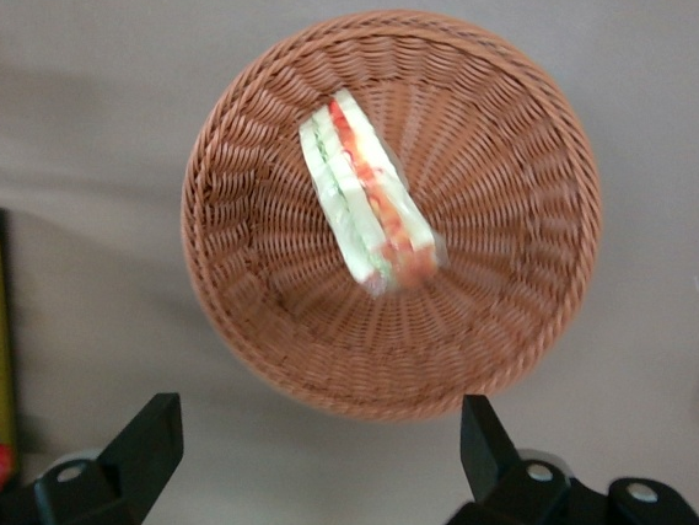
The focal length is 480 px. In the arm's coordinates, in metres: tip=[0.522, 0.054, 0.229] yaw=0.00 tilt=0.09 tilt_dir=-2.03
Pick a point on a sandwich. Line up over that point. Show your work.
Sandwich: at (367, 209)
Going straight down, the gripper lands at: (355, 241)
Gap right in the image ≈ 0.013 m
Gap up in the image ≈ 0.044 m
Image right, in the arm's axes = (cos(yaw), sin(yaw)) = (cos(0.00), sin(0.00)) = (1.000, 0.000)
Image up, in the arm's axes = (-sin(yaw), cos(yaw)) = (0.000, 1.000)
Move = gap right × image right + gap up × image up = 0.013 × (1.000, 0.000) + 0.044 × (0.000, 1.000) = (0.013, 0.044) m
New position = tip + move = (0.522, 0.054) + (0.013, 0.044) = (0.535, 0.098) m
Distance to move = √(0.013² + 0.044²) = 0.046 m
Already lined up (within 0.02 m)? 0.046 ≥ 0.02, so no
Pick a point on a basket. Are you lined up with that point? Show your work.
Basket: at (506, 317)
Going straight down, the gripper lands at: (355, 241)
Gap right in the image ≈ 0.119 m
Gap up in the image ≈ -0.056 m
Image right, in the arm's axes = (cos(yaw), sin(yaw)) = (cos(0.00), sin(0.00)) = (1.000, 0.000)
Image up, in the arm's axes = (-sin(yaw), cos(yaw)) = (0.000, 1.000)
Move = gap right × image right + gap up × image up = 0.119 × (1.000, 0.000) + (-0.056) × (0.000, 1.000) = (0.119, -0.056) m
New position = tip + move = (0.522, 0.054) + (0.119, -0.056) = (0.641, -0.002) m
Distance to move = √(0.119² + (-0.056)²) = 0.132 m
Lined up (within 0.02 m)? 0.132 ≥ 0.02, so no
